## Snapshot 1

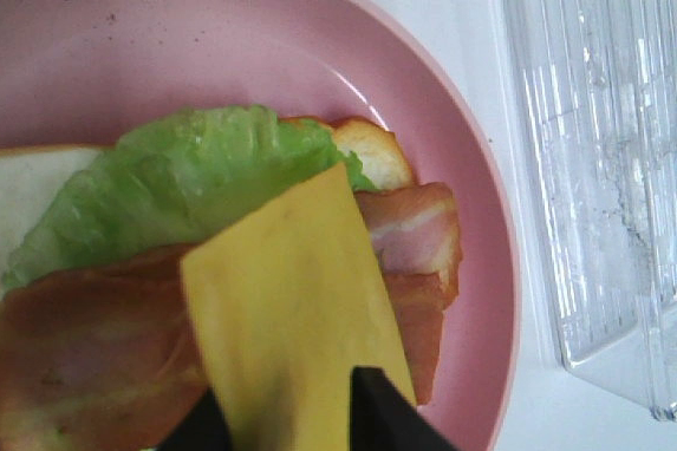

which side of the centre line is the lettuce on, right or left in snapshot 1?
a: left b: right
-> a
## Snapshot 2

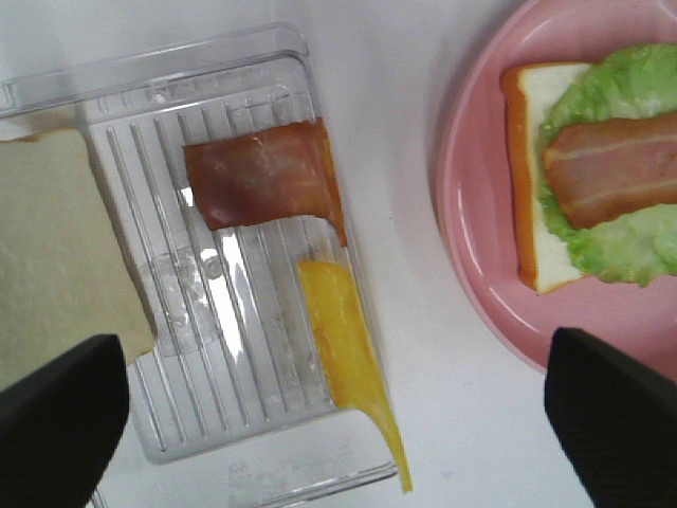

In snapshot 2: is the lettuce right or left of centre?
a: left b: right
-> b
